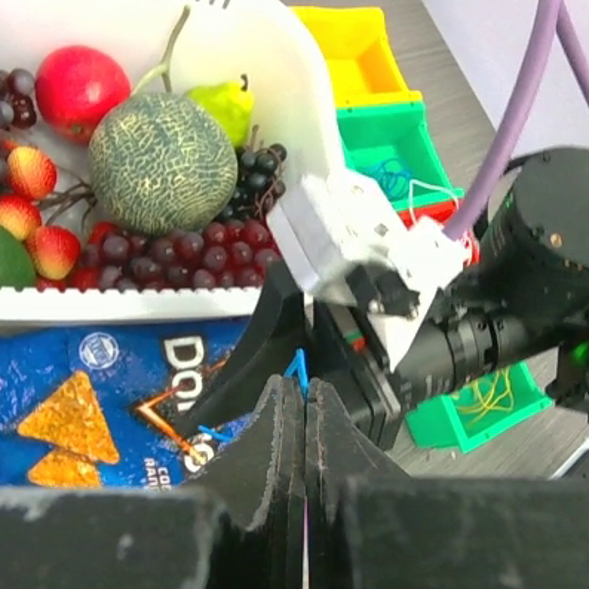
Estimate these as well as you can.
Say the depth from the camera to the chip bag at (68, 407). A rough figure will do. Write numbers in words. Forty-five centimetres
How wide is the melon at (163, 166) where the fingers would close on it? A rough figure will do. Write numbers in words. Eleven centimetres
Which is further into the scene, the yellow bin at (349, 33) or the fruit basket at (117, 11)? The yellow bin
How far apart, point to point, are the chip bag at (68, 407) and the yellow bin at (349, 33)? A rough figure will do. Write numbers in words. Fifty-one centimetres
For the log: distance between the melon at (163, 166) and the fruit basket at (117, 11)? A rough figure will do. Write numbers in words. Fifteen centimetres
